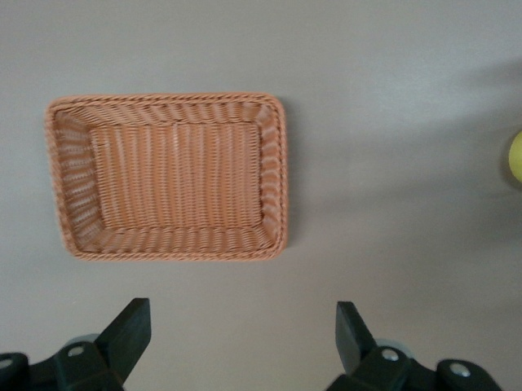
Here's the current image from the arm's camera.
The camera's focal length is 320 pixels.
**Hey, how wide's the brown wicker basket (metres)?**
0.245

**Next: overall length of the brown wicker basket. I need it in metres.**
0.345

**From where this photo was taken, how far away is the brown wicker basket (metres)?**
0.519

